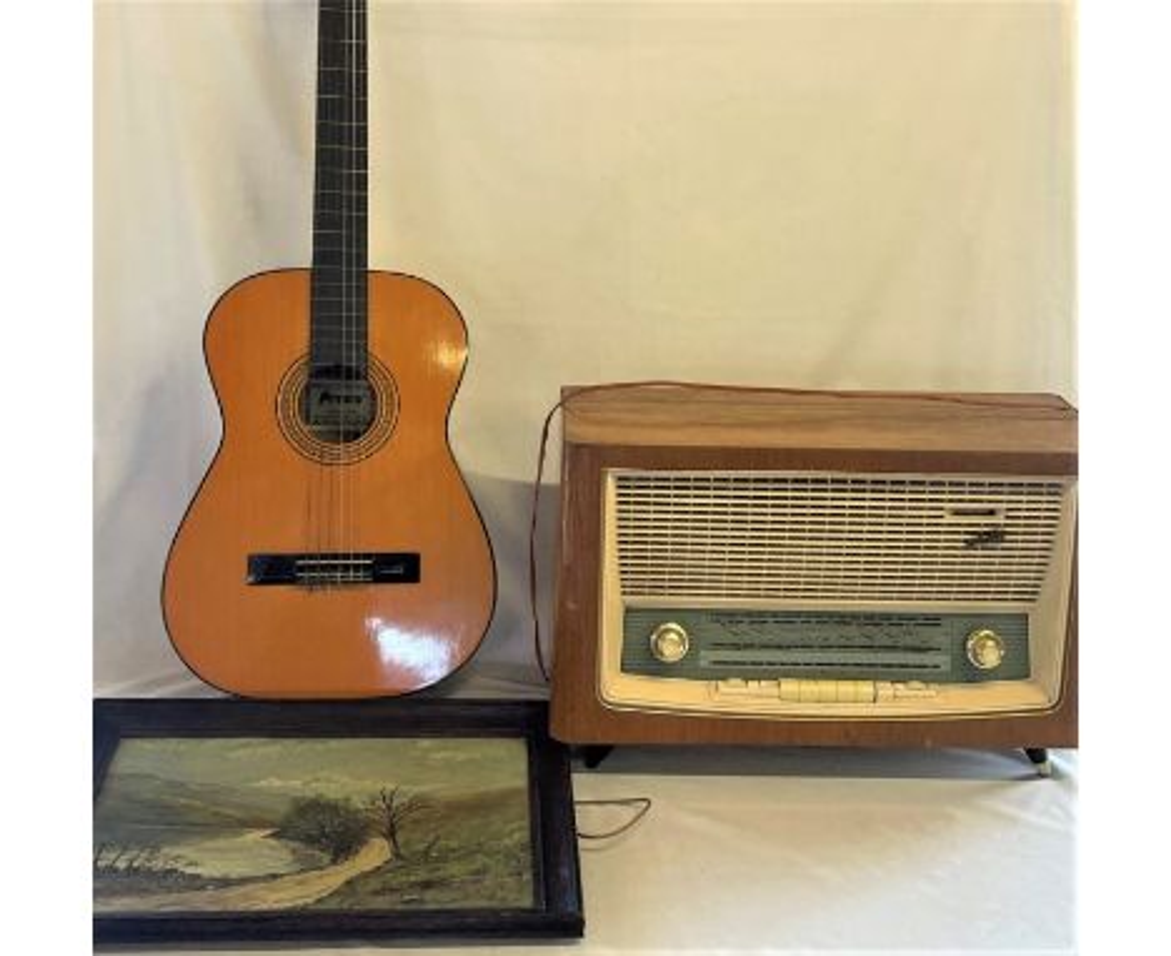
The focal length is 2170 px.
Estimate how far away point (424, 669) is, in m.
2.467
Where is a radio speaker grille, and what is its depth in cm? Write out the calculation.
Location: (834, 536)
Edge pixels: (619, 536), (1054, 536)
Size in pixels = 1054 - 619 = 435 px
Actual size ~ 45.5 cm
Distance = focal length * actual size / size in pixels = 2170 * 45.5 / 435 = 227.0 cm
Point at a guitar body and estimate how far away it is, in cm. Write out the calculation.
Location: (329, 506)
Edge pixels: (319, 696), (369, 276)
Size in pixels = sqrt((369 - 319)**2 + (696 - 276)**2) = 423 px
Actual size ~ 47.7 cm
Distance = focal length * actual size / size in pixels = 2170 * 47.7 / 423 = 244.7 cm
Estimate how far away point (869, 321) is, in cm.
268.6
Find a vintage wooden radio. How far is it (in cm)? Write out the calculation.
Location: (816, 569)
Edge pixels: (561, 564), (1072, 574)
Size in pixels = sqrt((1072 - 561)**2 + (574 - 564)**2) = 511 px
Actual size ~ 53.7 cm
Distance = focal length * actual size / size in pixels = 2170 * 53.7 / 511 = 228.0 cm
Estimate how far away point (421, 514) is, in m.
2.454
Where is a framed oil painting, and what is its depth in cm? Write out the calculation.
Location: (329, 822)
Edge pixels: (93, 817), (569, 827)
Size in pixels = sqrt((569 - 93)**2 + (827 - 817)**2) = 476 px
Actual size ~ 47.5 cm
Distance = focal length * actual size / size in pixels = 2170 * 47.5 / 476 = 216.5 cm
